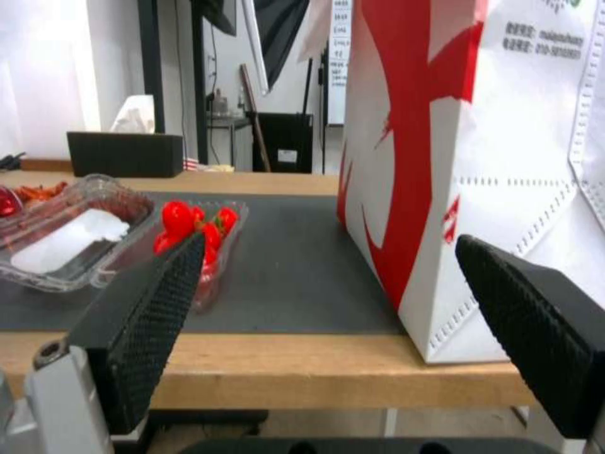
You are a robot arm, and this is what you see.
(1) What is the depth value of the dark mat at x=296, y=272?
Solution: 30.4 centimeters
(2) Estimate how far from the lens the red-and-white takeout bag at x=479, y=157 is.
Solution: 16.9 centimeters
(3) Tell me the distance from the viewpoint to point x=82, y=356.
Solution: 6.8 centimeters
(4) Between point x=503, y=388 and point x=549, y=342, which is nearer the lens?
Solution: point x=549, y=342
